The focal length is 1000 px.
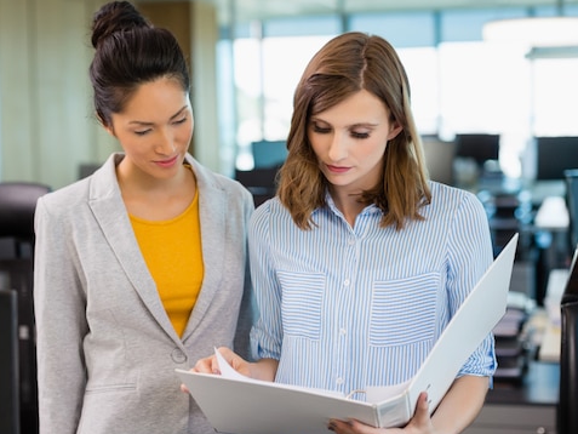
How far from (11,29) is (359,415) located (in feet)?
22.7

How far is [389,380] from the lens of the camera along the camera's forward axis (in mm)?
1656

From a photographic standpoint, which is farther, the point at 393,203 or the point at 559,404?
the point at 559,404

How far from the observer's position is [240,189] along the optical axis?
203 centimetres

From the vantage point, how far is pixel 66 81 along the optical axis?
861 centimetres

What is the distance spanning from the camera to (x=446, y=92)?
11.6 m

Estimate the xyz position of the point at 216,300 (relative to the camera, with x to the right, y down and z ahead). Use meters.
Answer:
(-0.14, 0.16, 1.87)

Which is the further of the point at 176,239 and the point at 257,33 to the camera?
the point at 257,33

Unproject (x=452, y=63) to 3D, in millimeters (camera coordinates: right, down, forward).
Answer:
(1914, -1794, 11682)

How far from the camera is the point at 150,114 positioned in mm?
1827

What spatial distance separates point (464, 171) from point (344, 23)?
10.7 feet

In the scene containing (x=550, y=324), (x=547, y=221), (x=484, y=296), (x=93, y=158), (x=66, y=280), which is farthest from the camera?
(x=93, y=158)

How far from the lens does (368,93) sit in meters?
1.68

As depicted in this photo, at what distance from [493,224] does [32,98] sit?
3.88 m

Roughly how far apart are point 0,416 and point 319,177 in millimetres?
709

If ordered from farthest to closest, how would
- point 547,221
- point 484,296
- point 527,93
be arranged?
point 527,93, point 547,221, point 484,296

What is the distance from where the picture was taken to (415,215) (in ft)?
5.61

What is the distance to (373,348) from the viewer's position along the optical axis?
166cm

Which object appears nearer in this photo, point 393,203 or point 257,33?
point 393,203

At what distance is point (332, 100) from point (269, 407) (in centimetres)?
52

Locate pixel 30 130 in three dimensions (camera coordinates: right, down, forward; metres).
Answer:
(-2.11, -0.71, 8.15)

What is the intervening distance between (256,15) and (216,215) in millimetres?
9649

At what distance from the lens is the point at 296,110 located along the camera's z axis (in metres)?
1.72
